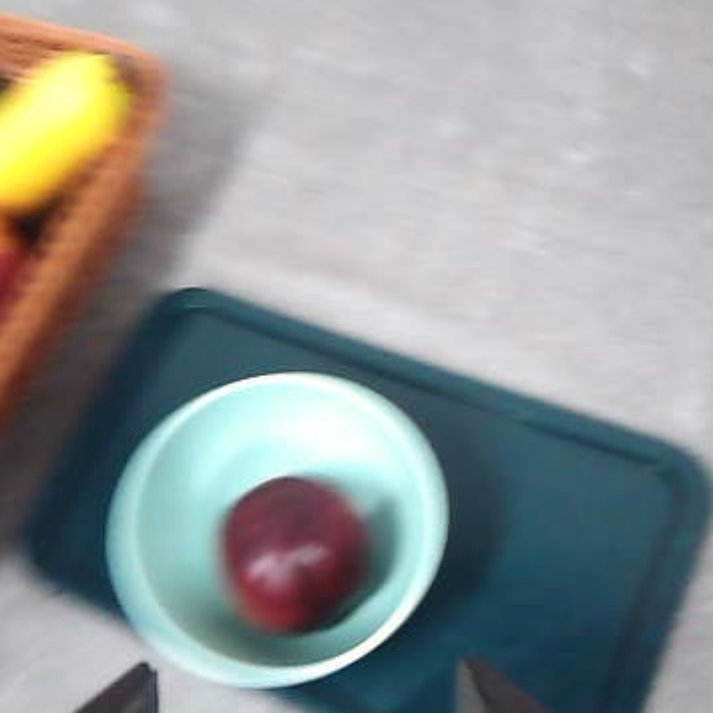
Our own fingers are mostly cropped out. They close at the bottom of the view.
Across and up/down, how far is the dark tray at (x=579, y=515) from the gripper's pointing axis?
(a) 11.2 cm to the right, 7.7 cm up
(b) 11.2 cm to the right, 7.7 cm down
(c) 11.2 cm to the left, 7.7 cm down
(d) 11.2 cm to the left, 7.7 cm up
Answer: (b)
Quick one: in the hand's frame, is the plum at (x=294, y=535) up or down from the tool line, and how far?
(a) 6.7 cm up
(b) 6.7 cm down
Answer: (b)
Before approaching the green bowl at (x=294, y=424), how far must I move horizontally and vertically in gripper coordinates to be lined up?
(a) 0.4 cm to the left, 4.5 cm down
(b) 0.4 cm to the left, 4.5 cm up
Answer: (a)
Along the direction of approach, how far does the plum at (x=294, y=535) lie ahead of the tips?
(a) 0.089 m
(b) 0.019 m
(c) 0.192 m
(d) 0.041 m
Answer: (c)
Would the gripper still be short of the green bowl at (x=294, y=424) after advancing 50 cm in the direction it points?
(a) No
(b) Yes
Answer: (a)
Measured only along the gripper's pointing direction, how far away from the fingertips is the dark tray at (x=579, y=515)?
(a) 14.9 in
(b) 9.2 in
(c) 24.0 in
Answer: (b)
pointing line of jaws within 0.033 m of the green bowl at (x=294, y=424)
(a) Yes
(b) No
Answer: (b)
